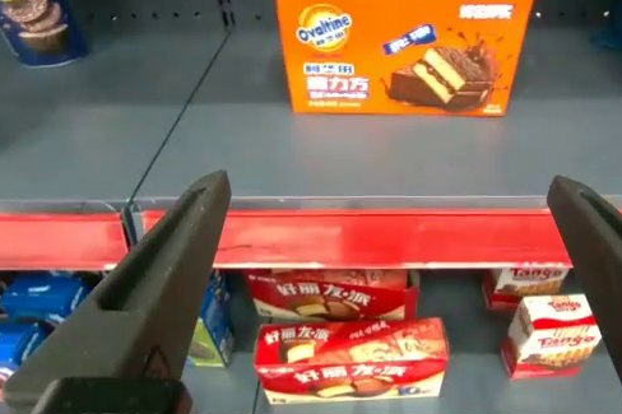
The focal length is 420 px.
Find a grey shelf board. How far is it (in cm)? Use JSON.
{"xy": [306, 161], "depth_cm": 30.9}
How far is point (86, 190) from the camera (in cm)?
28.8
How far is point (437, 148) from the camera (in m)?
0.318
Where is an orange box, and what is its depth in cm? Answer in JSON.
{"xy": [403, 38], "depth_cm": 32.5}
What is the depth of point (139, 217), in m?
0.278
